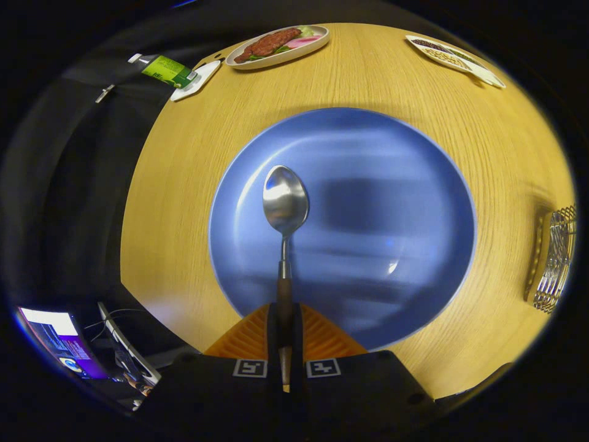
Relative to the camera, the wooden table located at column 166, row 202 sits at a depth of 24.8 centimeters.
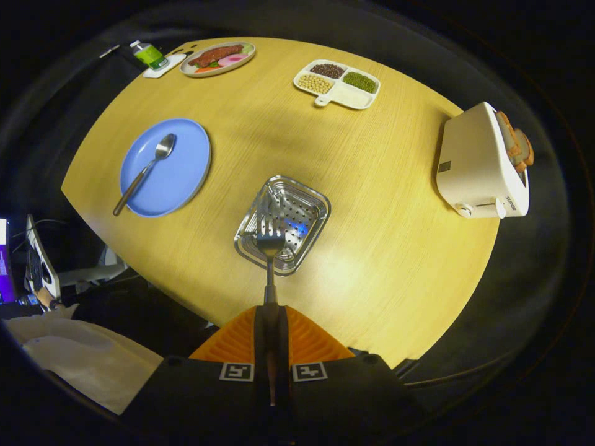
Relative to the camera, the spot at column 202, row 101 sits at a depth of 31.0 centimeters.
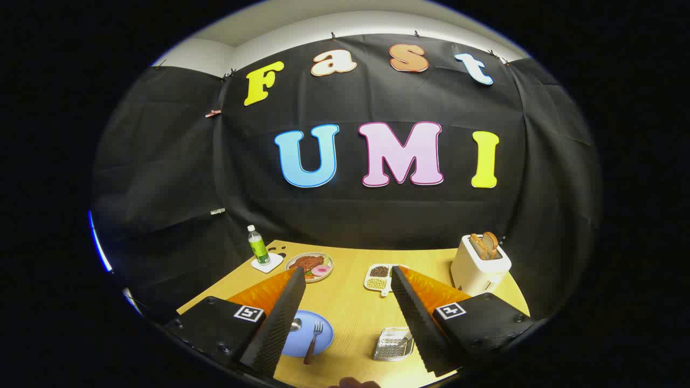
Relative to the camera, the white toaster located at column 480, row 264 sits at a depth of 32.8 centimeters.
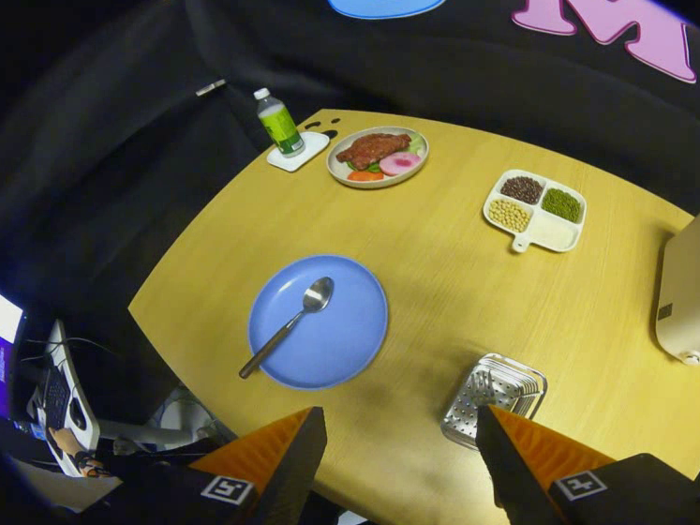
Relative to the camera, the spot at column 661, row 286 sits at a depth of 26.1 centimeters.
